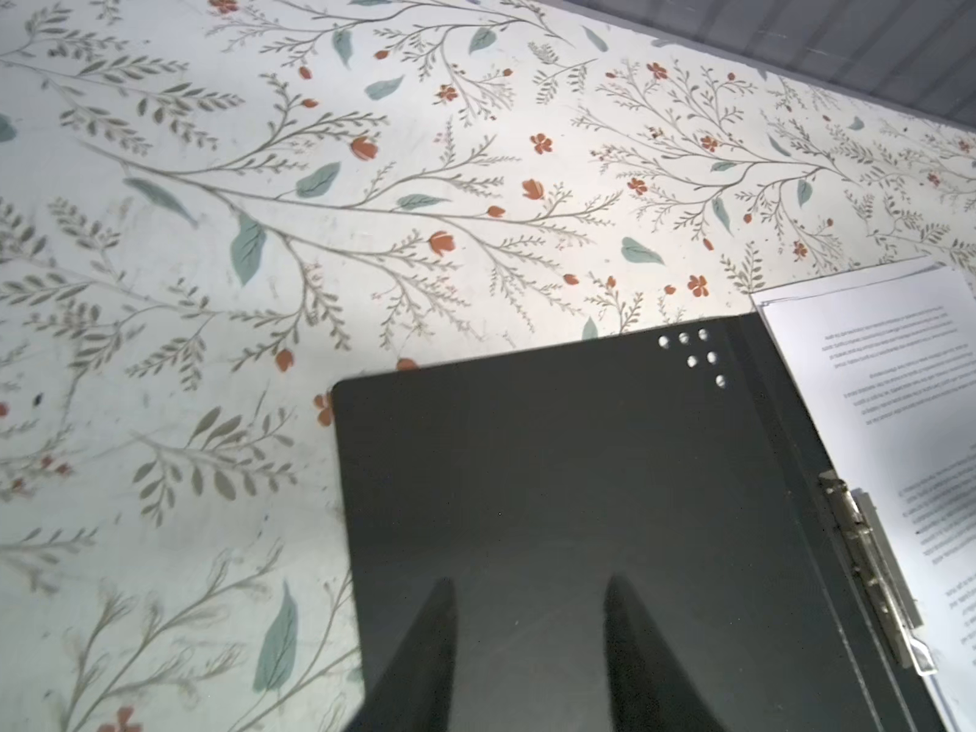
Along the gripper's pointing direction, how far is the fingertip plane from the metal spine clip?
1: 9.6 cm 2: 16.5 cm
1: 9.6 cm
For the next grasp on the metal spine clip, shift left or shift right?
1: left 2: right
2: right
